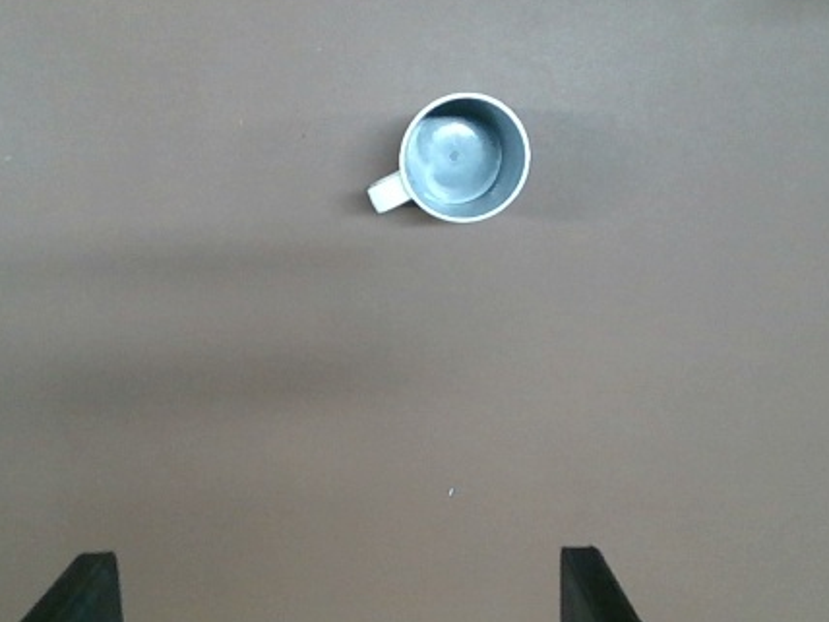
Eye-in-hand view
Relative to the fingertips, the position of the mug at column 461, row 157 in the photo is higher.
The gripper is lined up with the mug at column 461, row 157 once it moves 6.8 centimeters to the right and 11.0 centimeters up.
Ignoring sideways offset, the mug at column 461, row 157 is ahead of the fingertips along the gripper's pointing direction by 42.2 centimeters.
